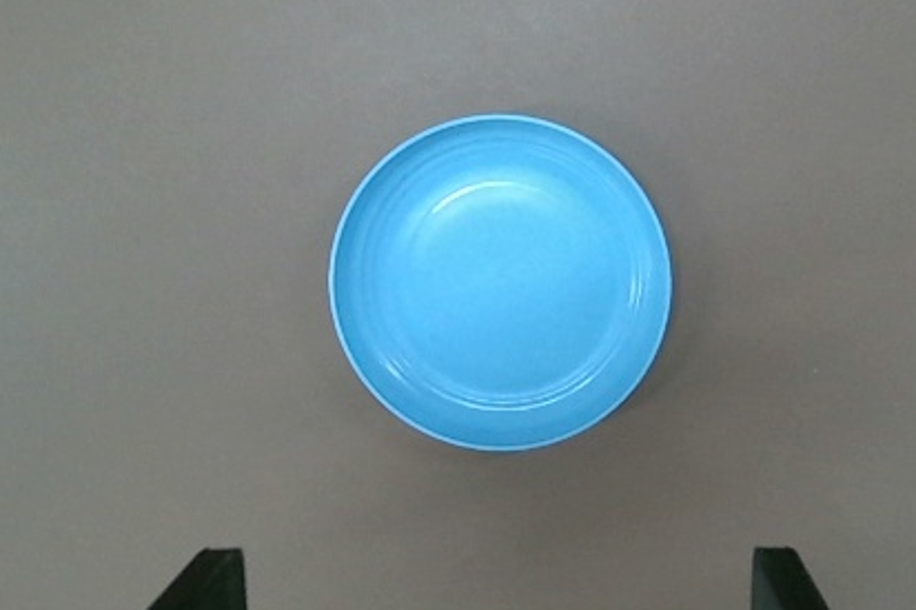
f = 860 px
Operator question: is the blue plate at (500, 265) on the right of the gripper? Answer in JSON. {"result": false}
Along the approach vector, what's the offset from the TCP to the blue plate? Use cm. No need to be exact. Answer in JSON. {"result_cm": 35}
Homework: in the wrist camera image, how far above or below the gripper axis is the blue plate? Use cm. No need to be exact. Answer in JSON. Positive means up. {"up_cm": 2}
